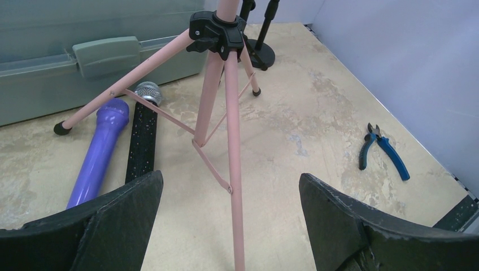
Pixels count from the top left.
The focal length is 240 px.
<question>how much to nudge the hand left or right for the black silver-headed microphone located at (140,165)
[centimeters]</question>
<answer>14.6 centimeters left</answer>
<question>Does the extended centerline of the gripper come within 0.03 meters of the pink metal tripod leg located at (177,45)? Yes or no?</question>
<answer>no</answer>
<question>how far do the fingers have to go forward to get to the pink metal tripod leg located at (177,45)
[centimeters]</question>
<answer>16.6 centimeters</answer>
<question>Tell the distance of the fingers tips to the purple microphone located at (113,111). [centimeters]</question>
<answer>32.5 centimeters</answer>
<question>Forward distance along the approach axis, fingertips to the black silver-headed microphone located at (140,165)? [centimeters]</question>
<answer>13.1 centimeters</answer>
